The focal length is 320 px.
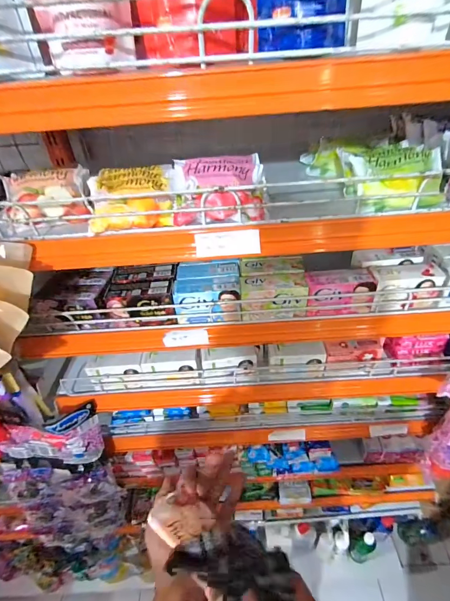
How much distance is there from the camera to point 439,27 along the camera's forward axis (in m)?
0.267

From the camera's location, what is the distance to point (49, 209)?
0.389 m

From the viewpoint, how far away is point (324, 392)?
24.52 inches

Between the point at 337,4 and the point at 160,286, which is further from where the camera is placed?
the point at 160,286

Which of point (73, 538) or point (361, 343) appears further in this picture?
point (73, 538)

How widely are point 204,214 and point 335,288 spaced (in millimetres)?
201

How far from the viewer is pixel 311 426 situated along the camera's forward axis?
0.642m

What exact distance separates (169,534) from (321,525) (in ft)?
3.271

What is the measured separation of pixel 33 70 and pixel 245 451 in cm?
71.9

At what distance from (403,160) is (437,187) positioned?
0.167 feet

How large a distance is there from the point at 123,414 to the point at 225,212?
498 mm

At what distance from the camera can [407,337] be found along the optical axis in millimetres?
512

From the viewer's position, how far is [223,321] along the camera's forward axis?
18.06 inches

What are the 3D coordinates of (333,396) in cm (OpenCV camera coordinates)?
(21.6, 19.0, 62.2)

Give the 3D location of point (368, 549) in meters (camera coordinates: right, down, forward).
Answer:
(0.489, 0.848, 1.058)

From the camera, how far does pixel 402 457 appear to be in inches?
28.80

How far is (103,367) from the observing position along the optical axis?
0.527 m

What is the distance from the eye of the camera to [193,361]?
0.535 m

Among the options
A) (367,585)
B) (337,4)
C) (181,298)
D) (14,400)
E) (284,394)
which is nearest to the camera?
(337,4)

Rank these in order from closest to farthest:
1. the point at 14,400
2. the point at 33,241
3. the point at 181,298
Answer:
the point at 33,241
the point at 181,298
the point at 14,400

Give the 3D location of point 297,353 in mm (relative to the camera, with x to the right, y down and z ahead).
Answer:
(121, 89, 528)

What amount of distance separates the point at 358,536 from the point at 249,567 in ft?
3.613
